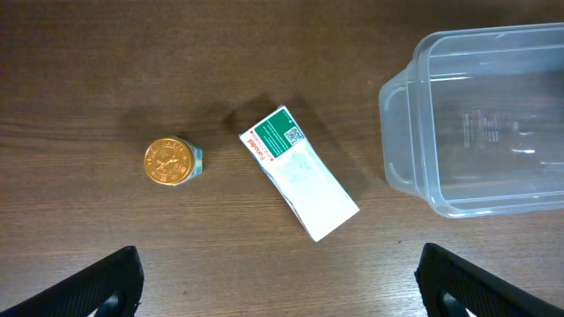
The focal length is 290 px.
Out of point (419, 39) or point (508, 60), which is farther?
point (419, 39)

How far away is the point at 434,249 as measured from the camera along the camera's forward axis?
0.286ft

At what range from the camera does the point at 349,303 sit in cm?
29.6

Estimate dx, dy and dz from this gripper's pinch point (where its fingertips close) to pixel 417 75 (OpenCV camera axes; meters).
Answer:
(0.098, -0.095, 0.111)

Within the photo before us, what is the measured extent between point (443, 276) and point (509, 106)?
1.045 ft

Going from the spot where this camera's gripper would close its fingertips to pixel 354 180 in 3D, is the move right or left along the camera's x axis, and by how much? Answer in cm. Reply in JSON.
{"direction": "right", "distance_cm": 7.5}

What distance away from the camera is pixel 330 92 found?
0.977ft

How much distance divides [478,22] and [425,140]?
21.3 centimetres

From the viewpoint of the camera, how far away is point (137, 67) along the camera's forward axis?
0.284 m

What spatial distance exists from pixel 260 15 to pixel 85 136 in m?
0.214

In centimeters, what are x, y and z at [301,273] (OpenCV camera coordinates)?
(1.9, 11.7, 29.3)

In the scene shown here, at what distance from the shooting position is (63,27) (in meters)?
0.279

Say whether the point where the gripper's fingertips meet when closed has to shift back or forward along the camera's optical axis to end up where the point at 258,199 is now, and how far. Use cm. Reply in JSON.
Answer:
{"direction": "forward", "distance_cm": 19.5}

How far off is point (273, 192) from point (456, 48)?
0.201 meters

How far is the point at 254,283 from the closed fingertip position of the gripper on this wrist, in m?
0.216

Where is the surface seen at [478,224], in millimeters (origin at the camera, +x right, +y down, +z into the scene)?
(211, 71, 307)

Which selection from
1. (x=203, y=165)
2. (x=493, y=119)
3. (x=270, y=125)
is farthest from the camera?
(x=493, y=119)

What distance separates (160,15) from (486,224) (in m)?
0.407

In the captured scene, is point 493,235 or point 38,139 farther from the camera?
point 493,235

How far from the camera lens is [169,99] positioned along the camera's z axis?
0.286m

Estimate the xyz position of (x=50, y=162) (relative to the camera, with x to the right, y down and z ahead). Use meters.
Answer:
(-0.227, 0.003, 0.276)

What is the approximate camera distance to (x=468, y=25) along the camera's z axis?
31.0 centimetres

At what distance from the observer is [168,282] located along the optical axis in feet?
0.927

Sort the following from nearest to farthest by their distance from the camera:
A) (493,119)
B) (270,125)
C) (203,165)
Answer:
(270,125)
(203,165)
(493,119)

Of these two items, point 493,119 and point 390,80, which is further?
point 493,119

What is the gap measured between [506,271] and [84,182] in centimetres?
45.1

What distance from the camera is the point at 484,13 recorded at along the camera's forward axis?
311mm
